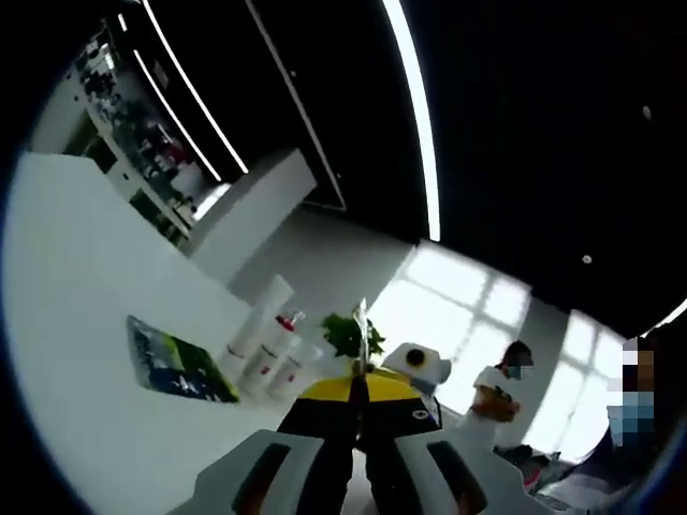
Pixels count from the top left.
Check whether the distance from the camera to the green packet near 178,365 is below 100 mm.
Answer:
nope
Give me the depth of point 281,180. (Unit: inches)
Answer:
roughly 111 in
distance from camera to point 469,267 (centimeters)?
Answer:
roughly 271 cm
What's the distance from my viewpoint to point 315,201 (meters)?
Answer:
roughly 4.08 m
